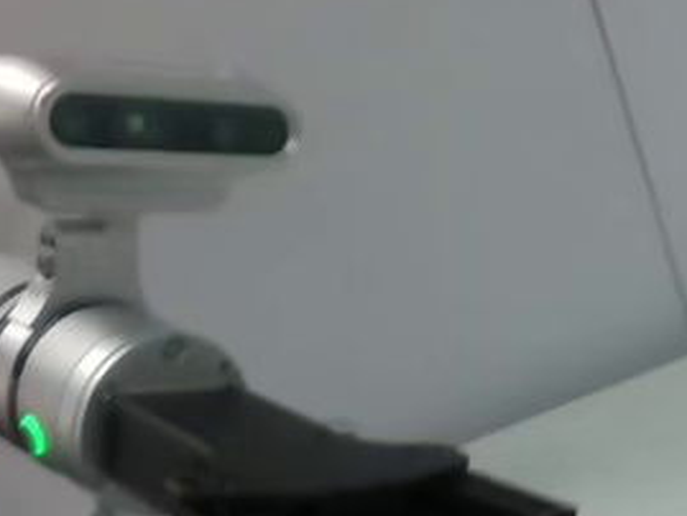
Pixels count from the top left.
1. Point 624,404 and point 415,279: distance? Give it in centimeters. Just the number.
13.5
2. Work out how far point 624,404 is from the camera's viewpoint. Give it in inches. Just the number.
32.5
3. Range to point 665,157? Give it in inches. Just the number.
33.9
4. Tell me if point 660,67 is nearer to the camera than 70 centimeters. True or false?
False
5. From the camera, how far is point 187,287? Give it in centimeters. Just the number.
84.1
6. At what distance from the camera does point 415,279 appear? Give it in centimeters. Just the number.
85.6
